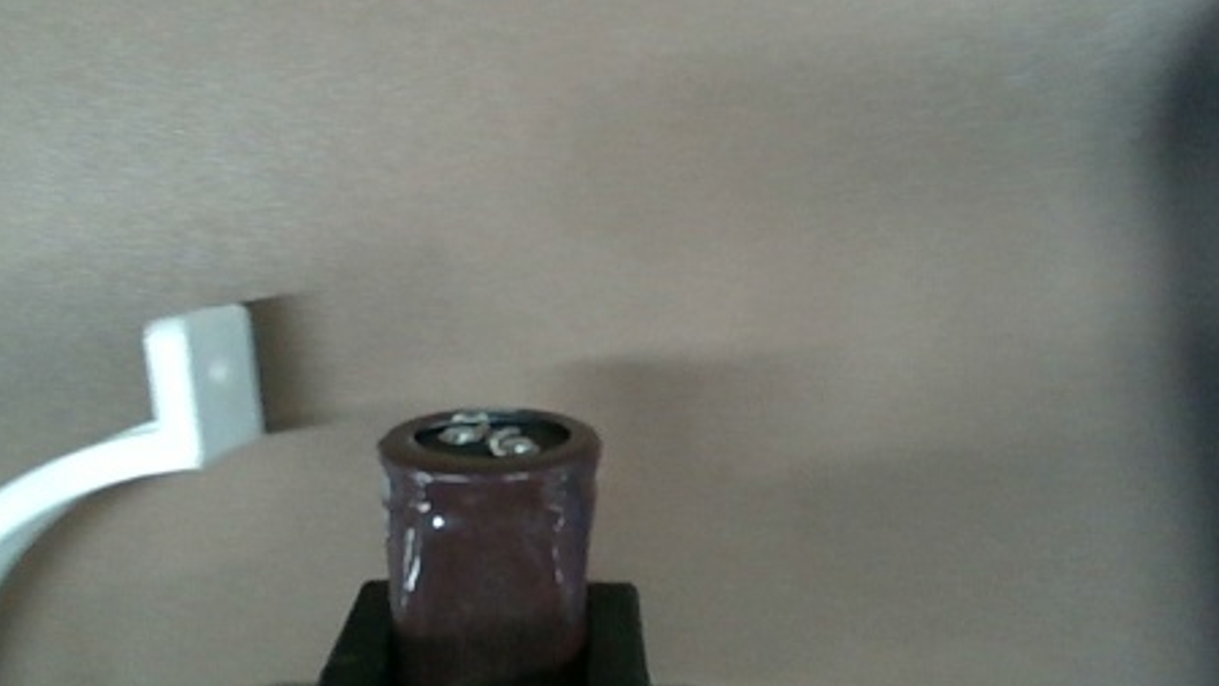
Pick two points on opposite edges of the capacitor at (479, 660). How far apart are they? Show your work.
Physical size ≈ 2.4 cm
Edge pixels: (396, 660), (581, 660)
Size in pixels = 581 - 396 = 185 px
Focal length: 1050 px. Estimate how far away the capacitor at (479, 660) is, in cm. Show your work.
Depth = focal length · physical size / size in pixels = 1050 · 2.4 / 185 = 13.6 cm
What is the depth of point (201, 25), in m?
0.188
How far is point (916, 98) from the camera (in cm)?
18.0
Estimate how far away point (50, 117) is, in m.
0.193
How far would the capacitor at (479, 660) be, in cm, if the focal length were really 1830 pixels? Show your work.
Depth = focal length · physical size / size in pixels = 1830 · 2.4 / 185 = 23.7 cm
